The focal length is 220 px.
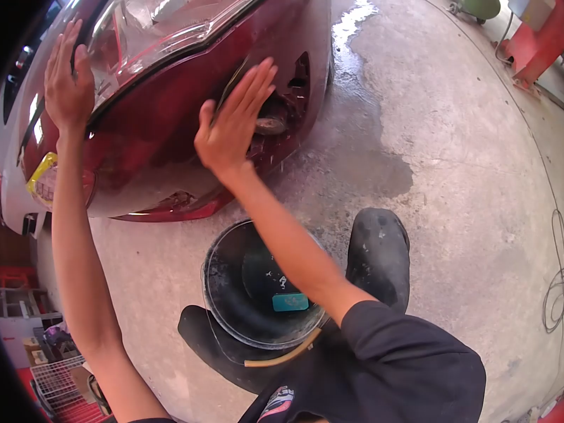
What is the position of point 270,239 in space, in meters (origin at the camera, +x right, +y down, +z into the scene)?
(-0.019, 0.047, 0.364)

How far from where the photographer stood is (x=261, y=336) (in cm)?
47.6

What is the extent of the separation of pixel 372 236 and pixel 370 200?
34.4 cm

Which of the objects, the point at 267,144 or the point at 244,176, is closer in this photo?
the point at 244,176

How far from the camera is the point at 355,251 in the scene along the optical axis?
464 mm

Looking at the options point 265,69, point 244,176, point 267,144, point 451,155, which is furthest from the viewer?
point 451,155

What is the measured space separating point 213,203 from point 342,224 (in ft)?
1.436

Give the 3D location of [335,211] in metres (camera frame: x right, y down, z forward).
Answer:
(0.191, 0.001, 0.765)

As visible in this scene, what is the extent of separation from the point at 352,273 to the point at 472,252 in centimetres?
60.2

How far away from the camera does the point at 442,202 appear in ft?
2.196

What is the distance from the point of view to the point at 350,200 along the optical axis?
761 mm

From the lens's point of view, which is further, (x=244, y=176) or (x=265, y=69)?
(x=244, y=176)

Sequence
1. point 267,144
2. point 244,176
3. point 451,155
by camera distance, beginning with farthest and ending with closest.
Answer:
point 451,155 > point 267,144 > point 244,176

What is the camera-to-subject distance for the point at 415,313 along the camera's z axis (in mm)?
639

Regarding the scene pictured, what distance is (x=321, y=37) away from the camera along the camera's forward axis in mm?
343

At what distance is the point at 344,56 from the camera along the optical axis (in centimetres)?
85.4

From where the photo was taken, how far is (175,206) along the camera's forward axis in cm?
65.8

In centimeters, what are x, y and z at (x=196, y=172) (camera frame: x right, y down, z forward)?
(-21.4, -9.6, 50.7)

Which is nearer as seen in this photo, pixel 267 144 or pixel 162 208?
pixel 267 144

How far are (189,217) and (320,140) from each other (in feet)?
1.890

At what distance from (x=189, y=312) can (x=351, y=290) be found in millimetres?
427

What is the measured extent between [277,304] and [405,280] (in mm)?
384

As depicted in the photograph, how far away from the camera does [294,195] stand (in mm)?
826
